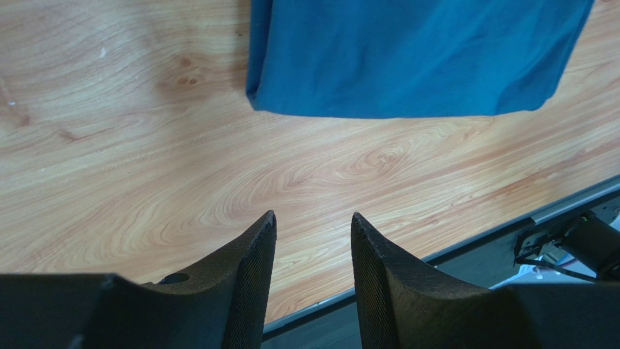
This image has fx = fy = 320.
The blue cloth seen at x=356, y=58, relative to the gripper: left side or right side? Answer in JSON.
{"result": "right"}

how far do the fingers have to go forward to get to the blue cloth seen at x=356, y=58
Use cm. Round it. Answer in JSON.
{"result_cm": 9}

